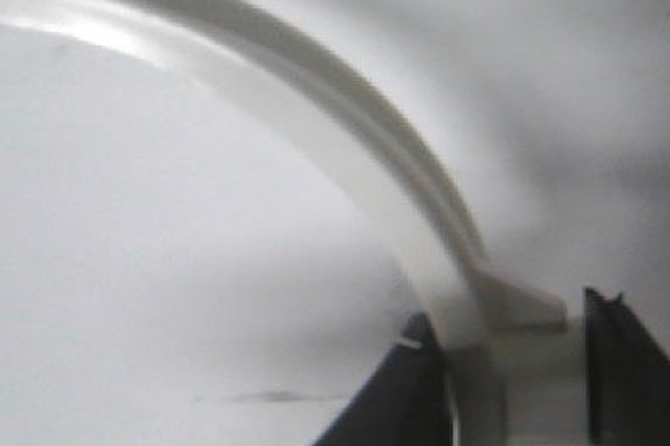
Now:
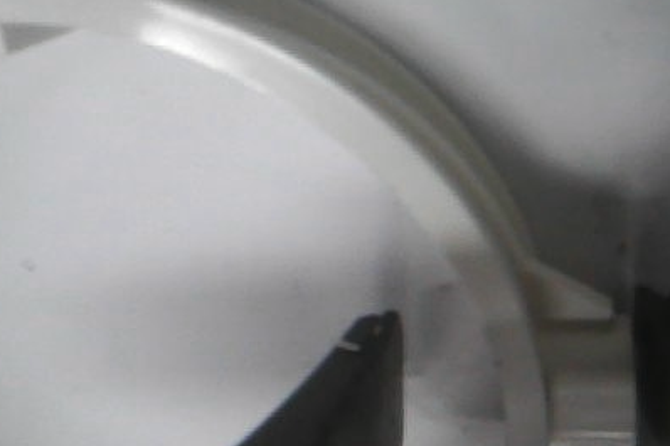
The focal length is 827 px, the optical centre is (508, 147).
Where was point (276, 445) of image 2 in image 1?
on the gripper
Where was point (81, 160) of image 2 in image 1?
out of view
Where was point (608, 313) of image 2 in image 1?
moved
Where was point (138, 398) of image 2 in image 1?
out of view
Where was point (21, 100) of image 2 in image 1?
out of view
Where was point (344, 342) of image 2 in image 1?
on the gripper
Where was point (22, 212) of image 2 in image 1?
out of view
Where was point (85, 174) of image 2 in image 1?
out of view
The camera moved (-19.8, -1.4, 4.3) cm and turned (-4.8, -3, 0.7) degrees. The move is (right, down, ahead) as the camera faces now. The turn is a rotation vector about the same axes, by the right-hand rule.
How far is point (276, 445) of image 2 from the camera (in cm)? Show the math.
Match in image 1: it moves with the camera, so can't triangulate
Estimated depth ≈ 8.0 cm
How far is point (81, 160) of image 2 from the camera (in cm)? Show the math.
Match in image 1: out of view, so can't triangulate
Estimated depth ≈ 12.3 cm
